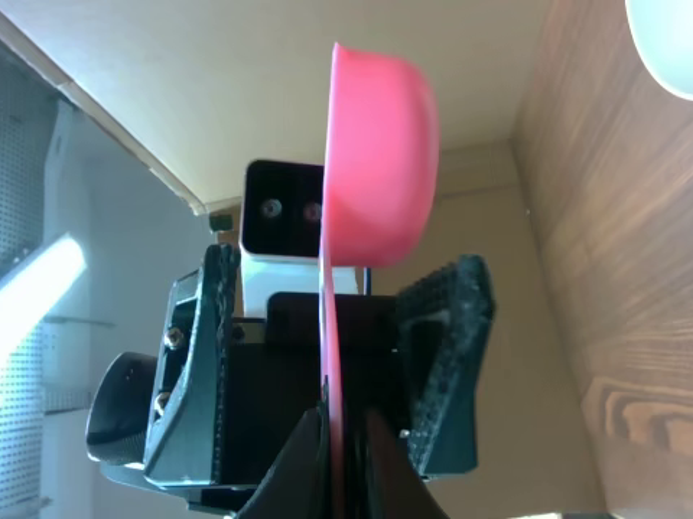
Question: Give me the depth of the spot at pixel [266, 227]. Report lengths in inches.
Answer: Looks like 7.8 inches.

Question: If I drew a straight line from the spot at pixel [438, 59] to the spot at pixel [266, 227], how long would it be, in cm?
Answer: Estimated: 70.1 centimetres.

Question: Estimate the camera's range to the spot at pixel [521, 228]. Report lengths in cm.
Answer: Somewhere near 101.5 centimetres.

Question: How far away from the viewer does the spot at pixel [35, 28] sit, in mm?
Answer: Estimated at 636 millimetres.

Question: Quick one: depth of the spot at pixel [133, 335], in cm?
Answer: That's 243.6 centimetres.

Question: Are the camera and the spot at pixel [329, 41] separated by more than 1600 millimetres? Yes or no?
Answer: No.

